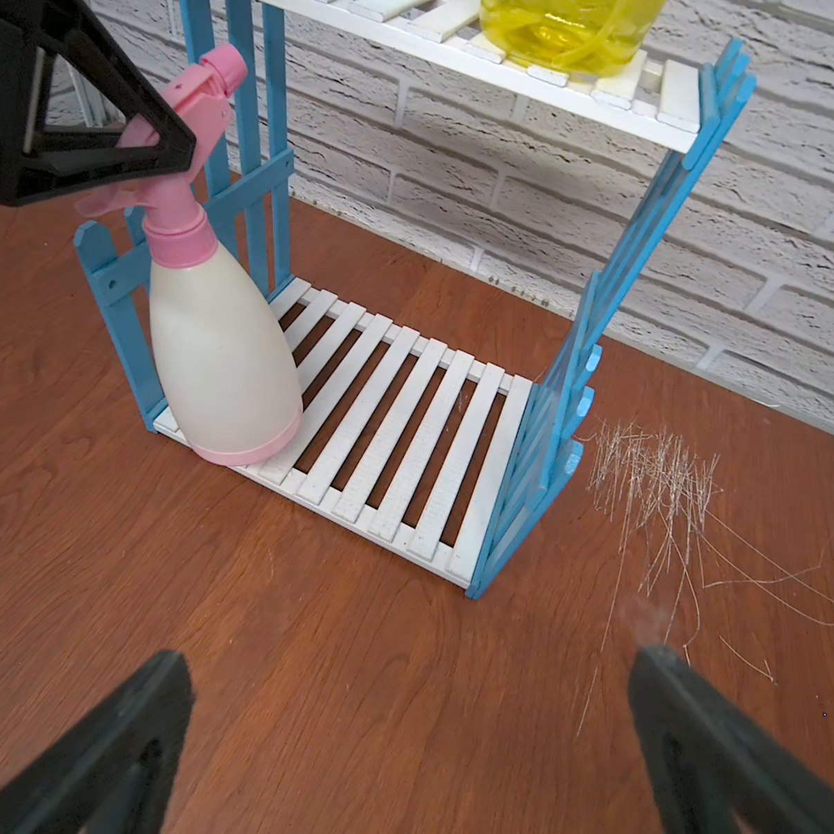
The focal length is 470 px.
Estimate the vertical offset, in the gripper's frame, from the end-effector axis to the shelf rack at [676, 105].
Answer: 10.9 centimetres up
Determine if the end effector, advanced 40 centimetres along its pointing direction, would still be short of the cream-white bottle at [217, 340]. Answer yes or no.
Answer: no
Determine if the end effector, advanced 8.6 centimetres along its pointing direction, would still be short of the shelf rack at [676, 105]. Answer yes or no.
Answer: yes
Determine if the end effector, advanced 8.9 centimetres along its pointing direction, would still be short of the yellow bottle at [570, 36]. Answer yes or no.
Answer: yes
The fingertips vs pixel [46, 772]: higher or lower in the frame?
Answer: higher
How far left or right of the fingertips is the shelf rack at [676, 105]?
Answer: 12.5 centimetres to the right
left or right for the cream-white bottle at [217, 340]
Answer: left
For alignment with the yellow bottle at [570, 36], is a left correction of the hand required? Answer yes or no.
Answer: no
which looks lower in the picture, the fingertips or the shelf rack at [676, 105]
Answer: the fingertips
